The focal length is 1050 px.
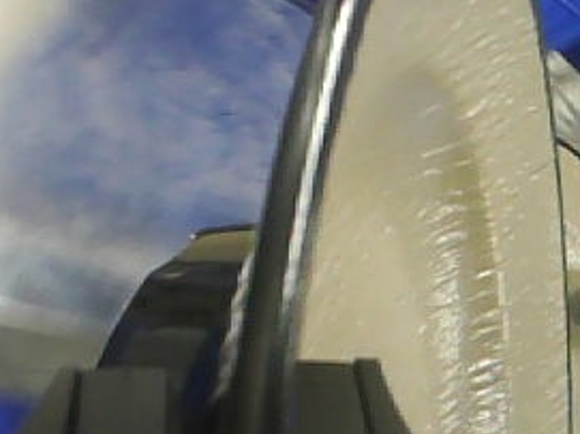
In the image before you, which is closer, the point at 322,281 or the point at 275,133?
the point at 322,281

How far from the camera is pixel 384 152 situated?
19.7cm

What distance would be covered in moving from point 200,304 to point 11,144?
36.5cm

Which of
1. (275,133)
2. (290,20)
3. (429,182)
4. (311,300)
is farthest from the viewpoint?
(290,20)

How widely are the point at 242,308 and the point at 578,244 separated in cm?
37.6

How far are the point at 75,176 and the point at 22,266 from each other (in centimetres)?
8.4

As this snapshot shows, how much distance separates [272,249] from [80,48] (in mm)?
503

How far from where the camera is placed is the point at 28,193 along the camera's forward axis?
0.461 meters

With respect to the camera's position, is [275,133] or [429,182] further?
[275,133]

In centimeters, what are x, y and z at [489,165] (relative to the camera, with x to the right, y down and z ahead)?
(4.2, -1.1, 23.1)

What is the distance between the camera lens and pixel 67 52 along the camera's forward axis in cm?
56.6

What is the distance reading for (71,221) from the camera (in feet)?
1.550

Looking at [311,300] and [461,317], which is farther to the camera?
[461,317]

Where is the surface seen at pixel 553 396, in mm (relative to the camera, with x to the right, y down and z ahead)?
(63, 43, 263)

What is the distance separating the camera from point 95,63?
583 millimetres

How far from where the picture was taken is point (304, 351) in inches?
7.06

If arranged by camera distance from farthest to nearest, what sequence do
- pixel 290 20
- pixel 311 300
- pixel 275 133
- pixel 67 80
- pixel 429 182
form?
pixel 290 20 > pixel 275 133 > pixel 67 80 > pixel 429 182 > pixel 311 300

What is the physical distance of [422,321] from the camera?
8.68 inches

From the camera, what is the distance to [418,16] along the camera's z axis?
0.623ft

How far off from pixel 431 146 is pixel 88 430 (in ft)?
0.415

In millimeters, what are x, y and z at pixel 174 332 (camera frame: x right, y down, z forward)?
(-14, 14, 126)

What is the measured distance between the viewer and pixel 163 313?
0.131 m

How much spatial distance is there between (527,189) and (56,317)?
0.239m
